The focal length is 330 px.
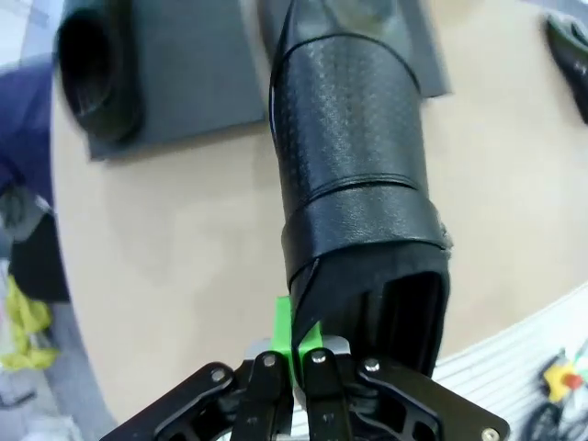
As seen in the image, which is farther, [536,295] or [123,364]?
[536,295]

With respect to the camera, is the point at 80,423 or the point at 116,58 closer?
the point at 116,58

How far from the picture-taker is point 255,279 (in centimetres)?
39.1

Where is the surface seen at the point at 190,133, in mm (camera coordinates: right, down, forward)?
(-111, -97, 329)

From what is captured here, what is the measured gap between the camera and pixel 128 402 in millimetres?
359

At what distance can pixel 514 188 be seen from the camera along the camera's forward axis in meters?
0.44

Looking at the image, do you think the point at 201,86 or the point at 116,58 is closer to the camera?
the point at 116,58

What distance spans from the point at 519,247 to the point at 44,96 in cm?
96.9

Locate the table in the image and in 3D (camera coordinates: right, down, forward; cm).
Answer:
(185,239), at (-13.4, 1.5, 38.5)

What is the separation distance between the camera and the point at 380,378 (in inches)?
3.67

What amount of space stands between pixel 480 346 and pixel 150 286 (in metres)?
0.59

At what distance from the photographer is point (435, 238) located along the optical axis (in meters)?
0.11

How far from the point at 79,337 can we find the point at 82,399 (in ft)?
1.02

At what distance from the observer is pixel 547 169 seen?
45.4cm

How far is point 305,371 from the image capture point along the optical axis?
0.333ft

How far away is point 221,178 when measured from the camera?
396 millimetres

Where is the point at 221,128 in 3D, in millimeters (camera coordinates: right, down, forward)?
(-78, -103, 334)

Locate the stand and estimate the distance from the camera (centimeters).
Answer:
[194, 83], 32.2 centimeters

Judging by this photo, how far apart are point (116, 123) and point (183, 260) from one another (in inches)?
7.04
